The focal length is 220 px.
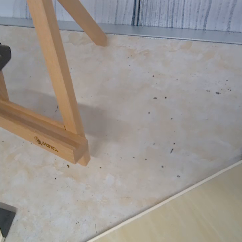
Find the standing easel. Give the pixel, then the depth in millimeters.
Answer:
[45,43], 216 millimeters

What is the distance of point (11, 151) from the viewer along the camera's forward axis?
33.7cm

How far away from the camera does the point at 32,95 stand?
384 mm

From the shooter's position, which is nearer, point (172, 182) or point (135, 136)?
point (172, 182)

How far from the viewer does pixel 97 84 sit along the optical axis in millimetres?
374

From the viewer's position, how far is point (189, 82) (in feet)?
1.153

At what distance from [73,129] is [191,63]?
0.212 metres

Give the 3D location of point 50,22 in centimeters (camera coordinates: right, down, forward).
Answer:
(-6.6, -8.3, 20.8)

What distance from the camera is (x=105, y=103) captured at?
355 mm

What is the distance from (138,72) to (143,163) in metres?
0.144

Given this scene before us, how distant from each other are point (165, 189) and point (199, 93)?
140 millimetres

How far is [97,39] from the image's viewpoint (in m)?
0.401

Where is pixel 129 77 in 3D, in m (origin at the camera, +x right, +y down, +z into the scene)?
(0.012, -0.062, 0.371)

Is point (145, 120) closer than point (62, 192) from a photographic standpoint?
No

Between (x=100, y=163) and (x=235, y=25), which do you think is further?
(x=235, y=25)

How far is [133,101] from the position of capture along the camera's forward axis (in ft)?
1.149

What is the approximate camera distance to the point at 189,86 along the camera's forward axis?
0.349m

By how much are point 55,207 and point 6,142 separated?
0.142 m
